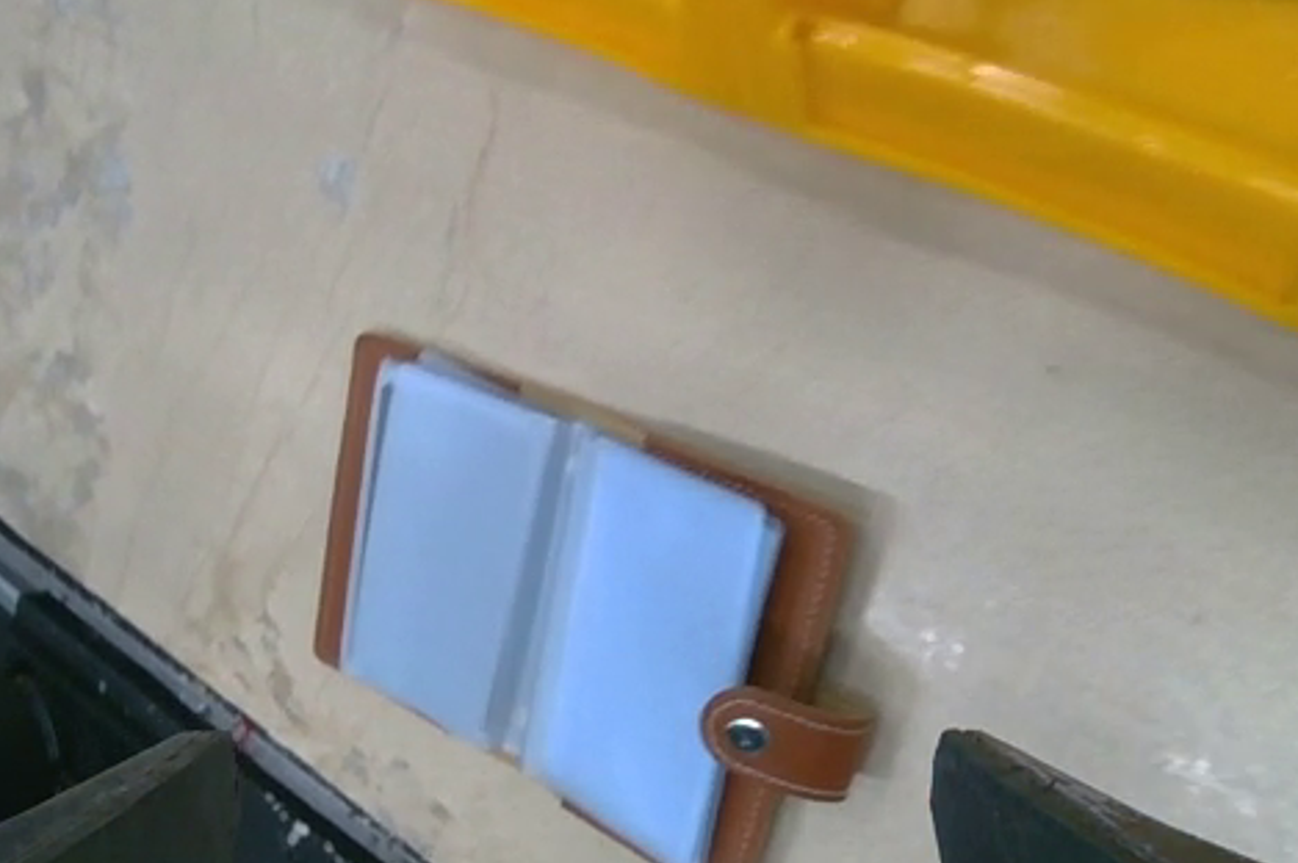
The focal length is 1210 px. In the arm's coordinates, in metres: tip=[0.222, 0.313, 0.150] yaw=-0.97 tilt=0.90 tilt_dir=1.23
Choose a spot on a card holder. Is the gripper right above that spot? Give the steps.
Card holder: pixel (549, 526)
Going straight down, the gripper lands at: (962, 613)
Offset right in the picture ≈ -0.102 m
Offset up in the picture ≈ 0.014 m
Picture right, in the arm's axes = (cos(yaw), sin(yaw)) = (cos(-0.97), sin(-0.97)) = (0.565, -0.825)
Picture up, in the arm's axes = (-sin(yaw), cos(yaw)) = (0.825, 0.565)
Move = offset right × picture right + offset up × picture up = -0.102 × (0.565, -0.825) + 0.014 × (0.825, 0.565) = (-0.046, 0.092) m
Target = tip + move = (0.222, 0.313) + (-0.046, 0.092) = (0.176, 0.405) m
Distance to move = √((-0.046)² + 0.092²) = 0.103 m
Lined up (within 0.02 m)? 0.103 ≥ 0.02, so no
